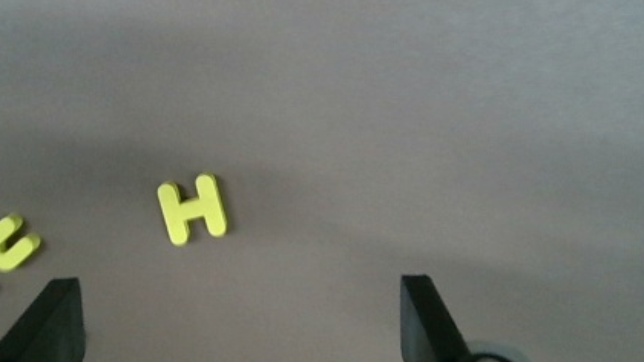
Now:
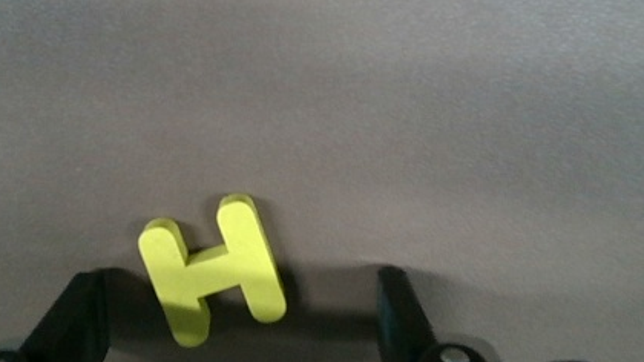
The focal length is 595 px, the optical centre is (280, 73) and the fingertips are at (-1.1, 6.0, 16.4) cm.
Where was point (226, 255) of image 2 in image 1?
[198, 201]
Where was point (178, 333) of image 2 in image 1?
[173, 237]
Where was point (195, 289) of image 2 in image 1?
[182, 216]
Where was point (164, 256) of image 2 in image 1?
[169, 199]
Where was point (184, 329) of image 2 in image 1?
[176, 235]
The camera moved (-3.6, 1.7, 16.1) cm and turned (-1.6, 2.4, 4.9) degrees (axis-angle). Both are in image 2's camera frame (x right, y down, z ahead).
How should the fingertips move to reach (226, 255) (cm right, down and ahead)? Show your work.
Same point in image 1: (198, 201)
Lens distortion: small
Without the rotation = (198, 201) rotated by (1.6, -2.4, -4.9) degrees = (184, 192)
Parallax in y = 192 − 255 = -63 px
Pixels from centre = 192 − 73 = 119 px
Depth = (focal length × move down − pixels from centre × move ahead) / parallax = (595 × 1.7 − 119 × 16.1) / (-63) = (1011.5 − 1915.9) / (-63) = -904.4 / (-63) = 14.4 cm
Right of the camera = (x − centre x) × depth / focal length = (226 − 280) × 14.4 / 595 = -1.3 cm
Down from the camera = (y − centre y) × depth / focal length = (255 − 73) × 14.4 / 595 = 4.4 cm
From the fingertips = (right, down, depth) − fingertips = (-1.3, 4.4, 14.4) − (-1.1, 6.0, 16.4) = (-0.2, -1.6, -2.0) cm
Is that point where the fingertips would close? maybe
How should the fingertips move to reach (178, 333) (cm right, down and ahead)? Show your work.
Same point in image 1: (173, 237)
Lens distortion: small
Without the rotation = (173, 237) rotated by (1.6, -2.4, -4.9) degrees = (162, 230)
Parallax in y = 230 − 333 = -103 px
Pixels from centre = 230 − 73 = 157 px
Depth = (focal length × move down − pixels from centre × move ahead) / parallax = (595 × 1.7 − 157 × 16.1) / (-103) = (1011.5 − 2527.7) / (-103) = -1516.2 / (-103) = 14.7 cm
Right of the camera = (x − centre x) × depth / focal length = (178 − 280) × 14.7 / 595 = -2.5 cm
Down from the camera = (y − centre y) × depth / focal length = (333 − 73) × 14.7 / 595 = 6.4 cm
From the fingertips = (right, down, depth) − fingertips = (-2.5, 6.4, 14.7) − (-1.1, 6.0, 16.4) = (-1.4, 0.4, -1.7) cm
Is that point where the fingertips would close? yes
